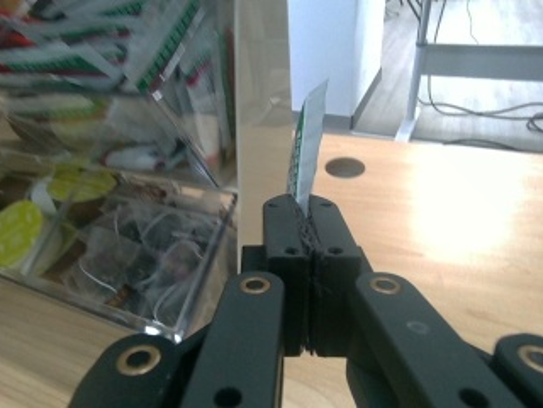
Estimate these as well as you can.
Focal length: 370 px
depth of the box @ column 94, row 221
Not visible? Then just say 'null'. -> 27.9 cm
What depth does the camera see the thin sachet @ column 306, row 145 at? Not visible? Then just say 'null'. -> 11.8 cm
